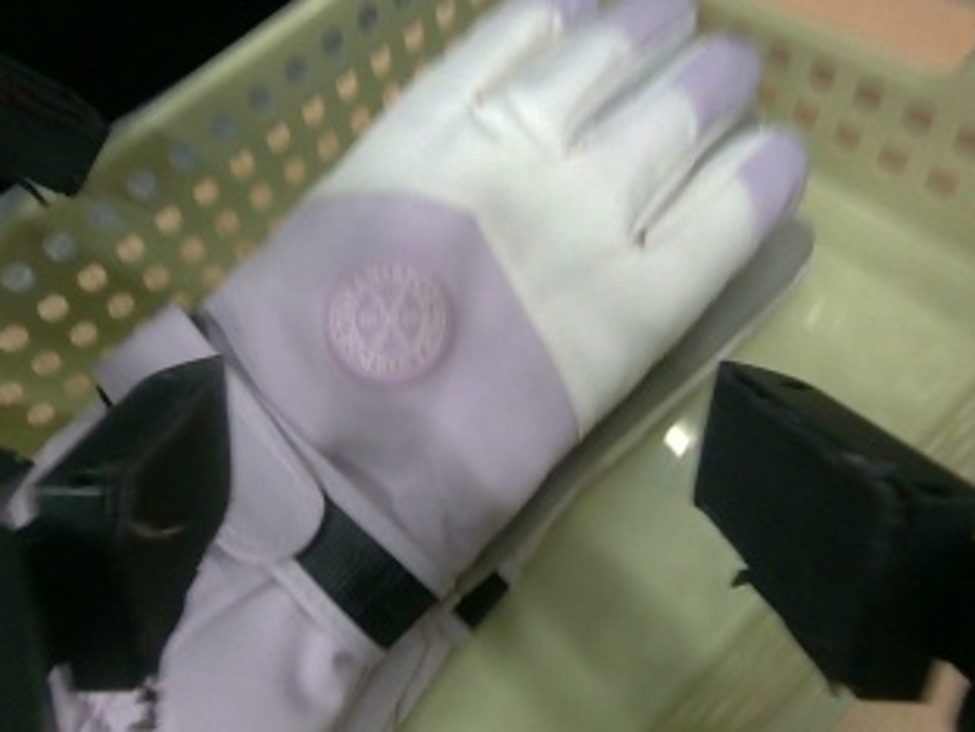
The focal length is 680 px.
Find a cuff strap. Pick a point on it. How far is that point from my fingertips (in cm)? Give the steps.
Where the fingertips would meet: at (451, 412), depth ≈ 11.2 cm
Cuff strap: at (362, 580), depth ≈ 14.3 cm
Forward = object depth - fingertip depth = 14.3 - 11.2 = 3.1 cm
Right of the fingertips ≈ -1.6 cm
Down from the fingertips ≈ 3.7 cm
Total distance = √(forward² + right² + down²) = √(3.1² + (-1.6)² + 3.7²) = 5.1 cm
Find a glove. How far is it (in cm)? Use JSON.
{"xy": [471, 313], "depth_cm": 16.2}
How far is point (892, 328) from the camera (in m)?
0.203
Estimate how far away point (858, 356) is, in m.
0.201
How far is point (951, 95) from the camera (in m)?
0.184
